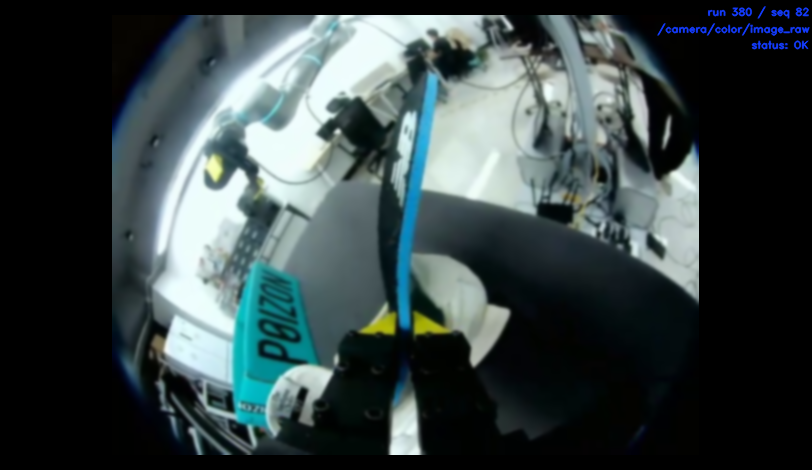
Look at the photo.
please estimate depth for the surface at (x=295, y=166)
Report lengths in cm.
Around 236.1cm

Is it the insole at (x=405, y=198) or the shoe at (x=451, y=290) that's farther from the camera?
The shoe

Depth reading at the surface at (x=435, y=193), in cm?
Around 33.2cm

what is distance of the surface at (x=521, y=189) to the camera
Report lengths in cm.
Around 93.4cm

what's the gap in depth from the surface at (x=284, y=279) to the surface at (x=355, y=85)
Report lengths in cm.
Around 188.7cm

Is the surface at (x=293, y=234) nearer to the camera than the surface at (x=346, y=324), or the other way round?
The surface at (x=346, y=324)

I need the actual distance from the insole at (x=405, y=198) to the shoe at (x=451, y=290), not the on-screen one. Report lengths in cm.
Around 7.3cm

